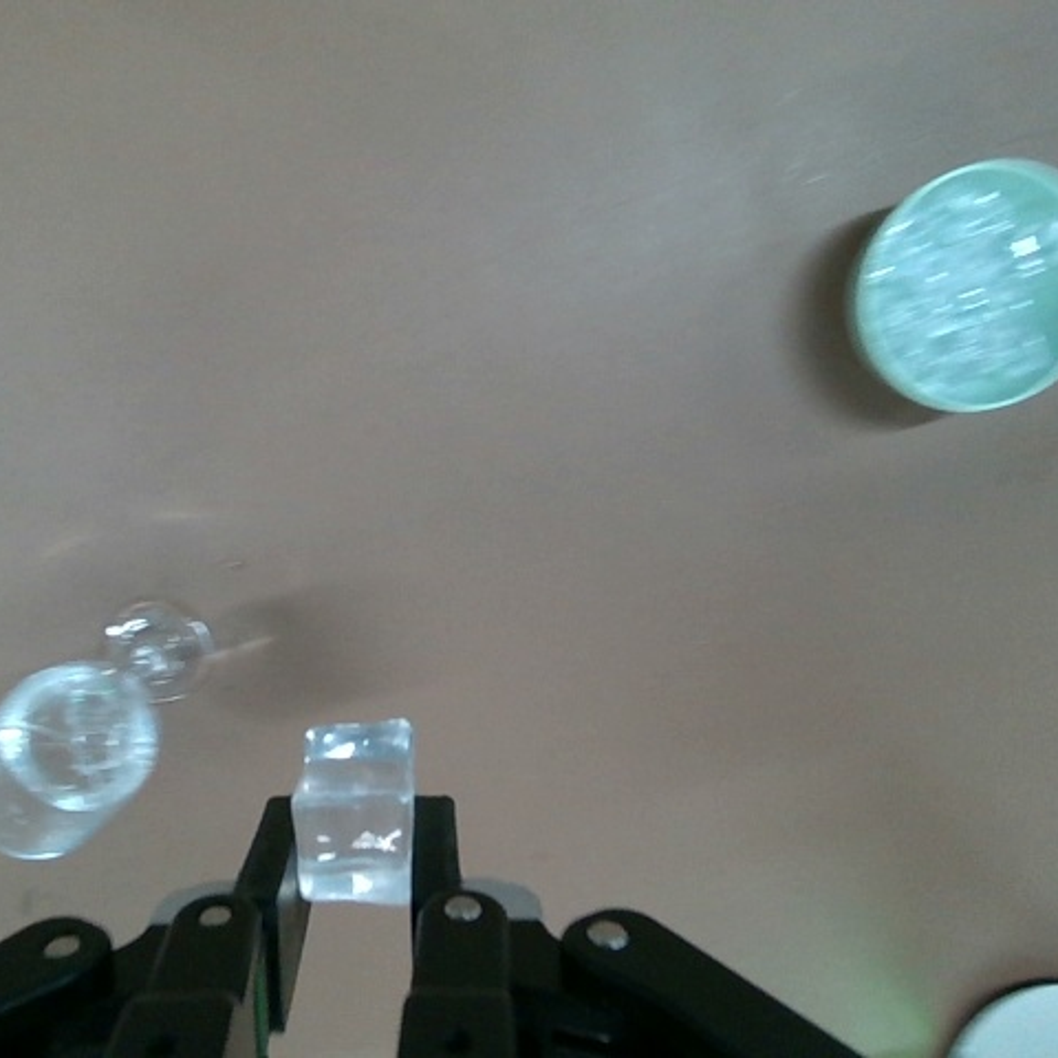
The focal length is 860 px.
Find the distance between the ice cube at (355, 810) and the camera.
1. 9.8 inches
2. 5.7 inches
2
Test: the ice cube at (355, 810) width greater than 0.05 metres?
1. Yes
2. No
2
